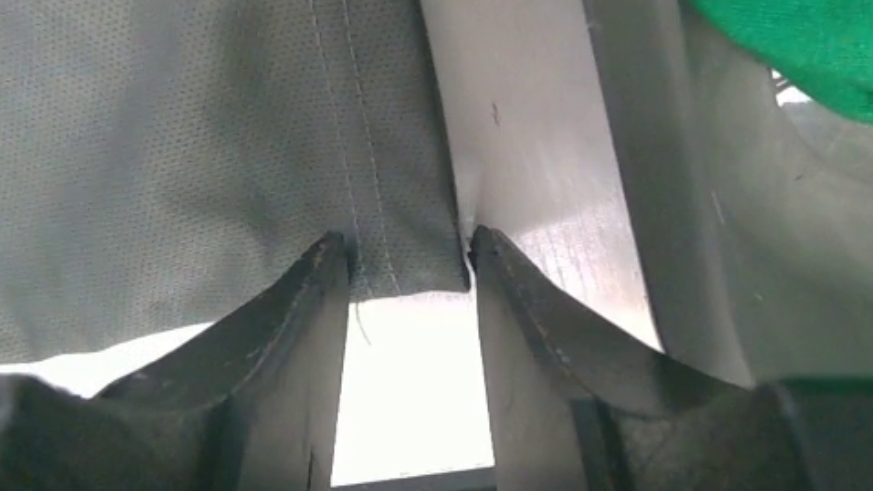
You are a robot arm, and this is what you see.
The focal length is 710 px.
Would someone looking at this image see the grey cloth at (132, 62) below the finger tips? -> Nope.
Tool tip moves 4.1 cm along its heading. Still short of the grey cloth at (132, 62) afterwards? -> Nope.
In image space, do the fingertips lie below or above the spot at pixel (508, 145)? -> Below.
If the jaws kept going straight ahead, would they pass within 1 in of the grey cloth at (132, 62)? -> Nope.
